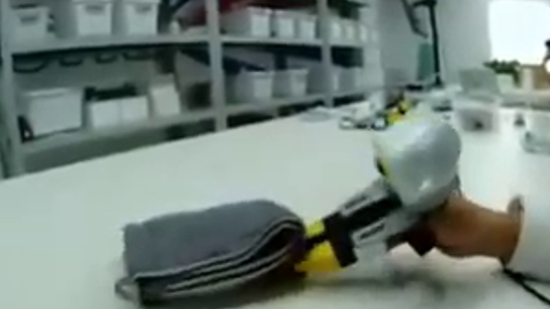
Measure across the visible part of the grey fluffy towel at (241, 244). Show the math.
Physical size ≈ 18.6 cm
Edges: (125, 266), (304, 233)
Apparent size = √((304 - 125)² + (266 - 233)²) = 182 px
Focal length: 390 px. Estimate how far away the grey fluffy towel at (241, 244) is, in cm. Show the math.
Distance from the camera = focal length × physical size / apparent size = 390 × 18.6 / 182 = 39.9 cm
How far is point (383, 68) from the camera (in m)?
5.404
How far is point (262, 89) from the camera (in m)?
3.386
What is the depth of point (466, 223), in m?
0.324
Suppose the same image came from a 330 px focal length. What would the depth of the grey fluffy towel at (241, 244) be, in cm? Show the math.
Distance from the camera = focal length × physical size / apparent size = 330 × 18.6 / 182 = 33.7 cm
